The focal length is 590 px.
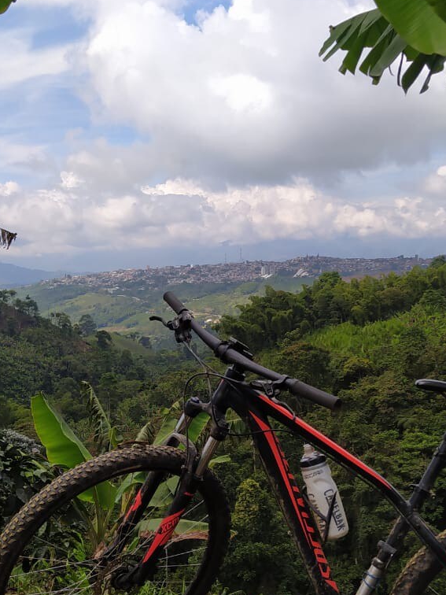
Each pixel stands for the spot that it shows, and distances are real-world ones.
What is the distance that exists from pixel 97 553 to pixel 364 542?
1461 centimetres

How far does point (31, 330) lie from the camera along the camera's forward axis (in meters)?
56.2

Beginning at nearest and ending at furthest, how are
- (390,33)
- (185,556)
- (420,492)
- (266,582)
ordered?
(420,492) → (185,556) → (390,33) → (266,582)

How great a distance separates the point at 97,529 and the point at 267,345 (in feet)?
108

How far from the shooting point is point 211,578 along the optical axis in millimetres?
2207

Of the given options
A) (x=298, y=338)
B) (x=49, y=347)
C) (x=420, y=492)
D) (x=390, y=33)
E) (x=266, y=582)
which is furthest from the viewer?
(x=49, y=347)

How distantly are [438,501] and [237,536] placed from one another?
5522 millimetres

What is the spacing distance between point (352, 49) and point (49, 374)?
47.4 m

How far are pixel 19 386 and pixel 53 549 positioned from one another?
43.0m

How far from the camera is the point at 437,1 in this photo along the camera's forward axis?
6.27 feet

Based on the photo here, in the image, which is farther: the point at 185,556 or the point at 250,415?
the point at 185,556

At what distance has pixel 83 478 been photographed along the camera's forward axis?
185cm

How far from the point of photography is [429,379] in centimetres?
195

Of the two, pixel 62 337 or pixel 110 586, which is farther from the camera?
pixel 62 337

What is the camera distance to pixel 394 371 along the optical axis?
2187cm

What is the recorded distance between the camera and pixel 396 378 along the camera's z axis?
20492 mm

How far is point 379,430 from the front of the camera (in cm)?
1876

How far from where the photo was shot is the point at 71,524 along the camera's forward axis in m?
3.76

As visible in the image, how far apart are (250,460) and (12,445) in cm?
1569

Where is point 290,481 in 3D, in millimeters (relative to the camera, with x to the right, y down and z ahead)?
(232, 632, 1984)

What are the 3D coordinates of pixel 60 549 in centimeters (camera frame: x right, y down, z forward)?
(-82, 126, 283)

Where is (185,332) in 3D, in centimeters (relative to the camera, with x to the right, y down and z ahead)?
(-14, 13, 215)

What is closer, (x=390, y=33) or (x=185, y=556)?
(x=185, y=556)
